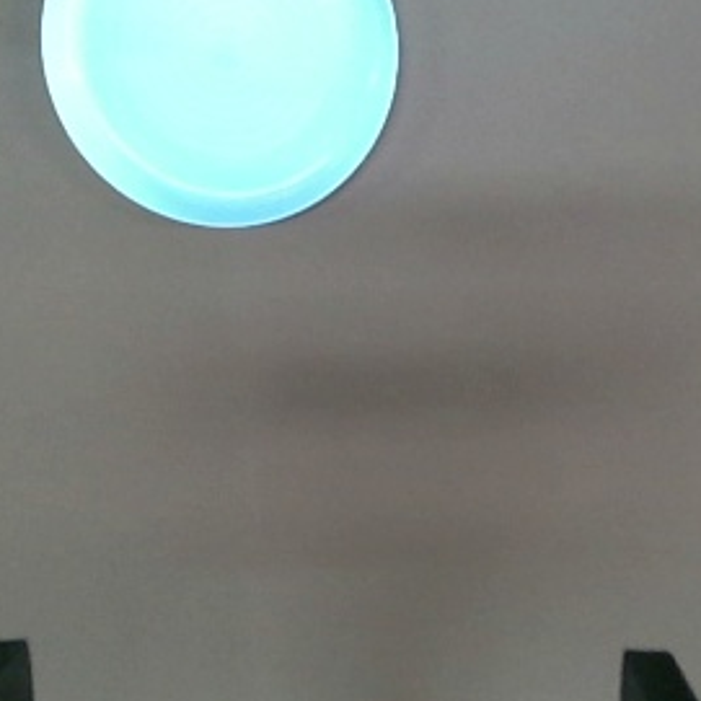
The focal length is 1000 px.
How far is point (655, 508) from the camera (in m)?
0.611
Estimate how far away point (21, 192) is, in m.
0.558
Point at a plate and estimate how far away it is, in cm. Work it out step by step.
Location: (221, 19)
Edges: (42, 43), (397, 43)
Apparent size = 397 − 42 = 355 px
Actual size ≈ 18.6 cm
Distance from the camera = focal length × actual size / apparent size = 1000 × 18.6 / 355 = 52.4 cm
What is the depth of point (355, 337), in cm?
58.2
